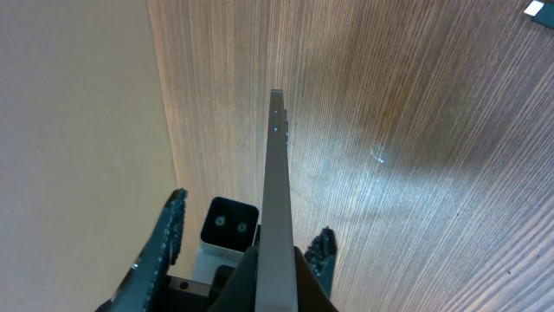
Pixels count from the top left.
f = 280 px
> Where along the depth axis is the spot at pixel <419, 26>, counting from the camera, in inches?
Roughly 8.6 inches.
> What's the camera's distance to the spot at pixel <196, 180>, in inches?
Roughly 21.9 inches.
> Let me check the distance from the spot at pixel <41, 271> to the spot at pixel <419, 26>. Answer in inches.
Roughly 24.4 inches.
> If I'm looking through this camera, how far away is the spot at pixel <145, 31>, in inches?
Roughly 17.0 inches.
